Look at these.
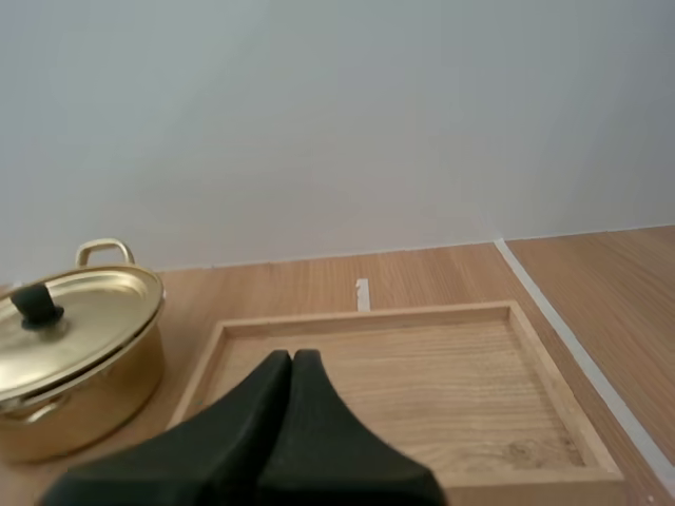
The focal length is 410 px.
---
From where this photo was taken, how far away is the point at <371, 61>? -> I'd estimate 38.6 cm.
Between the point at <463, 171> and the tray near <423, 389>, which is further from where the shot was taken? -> Looks like the point at <463, 171>.
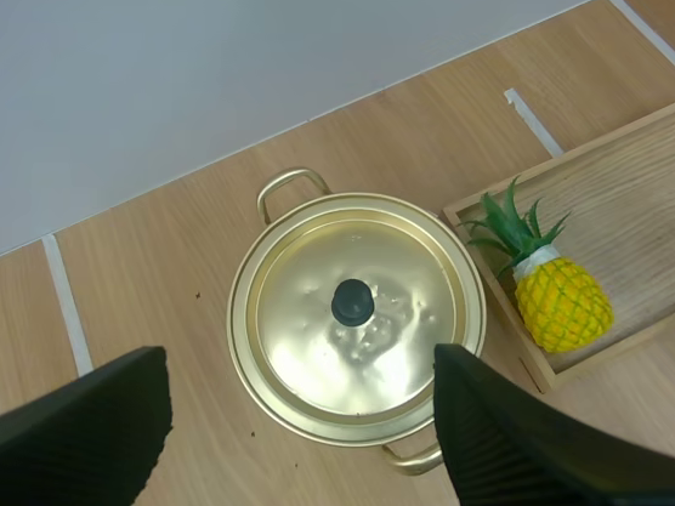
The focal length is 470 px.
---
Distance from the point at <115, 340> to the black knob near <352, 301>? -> ~22.5 cm
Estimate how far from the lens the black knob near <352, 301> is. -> About 28.9 cm from the camera.
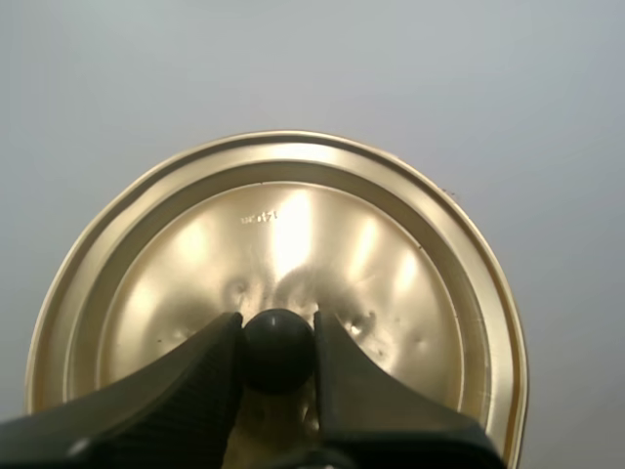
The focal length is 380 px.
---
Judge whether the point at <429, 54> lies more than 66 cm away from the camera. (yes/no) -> no
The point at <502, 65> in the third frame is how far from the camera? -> It's roughly 35.8 cm from the lens.
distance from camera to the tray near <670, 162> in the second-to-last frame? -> Looks like 40.1 cm.
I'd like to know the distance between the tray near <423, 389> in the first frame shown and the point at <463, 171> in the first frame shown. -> About 25.3 cm, straight-line.
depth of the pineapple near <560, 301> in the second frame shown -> About 31.2 cm from the camera.
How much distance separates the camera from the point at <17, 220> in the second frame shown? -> 40.2 cm from the camera.
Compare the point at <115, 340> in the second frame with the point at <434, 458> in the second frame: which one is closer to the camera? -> The point at <434, 458> in the second frame, by the look of it.
